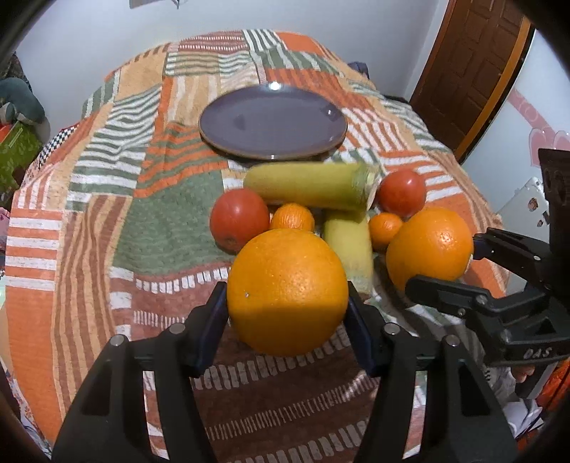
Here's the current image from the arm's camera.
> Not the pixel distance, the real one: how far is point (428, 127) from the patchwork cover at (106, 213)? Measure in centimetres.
230.1
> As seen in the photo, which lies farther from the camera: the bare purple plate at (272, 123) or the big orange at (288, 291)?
bare purple plate
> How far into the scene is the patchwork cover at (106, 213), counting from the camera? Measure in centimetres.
16.2
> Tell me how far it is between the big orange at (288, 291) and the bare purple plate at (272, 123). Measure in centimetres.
24.6
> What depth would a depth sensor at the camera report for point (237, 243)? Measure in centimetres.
15.5
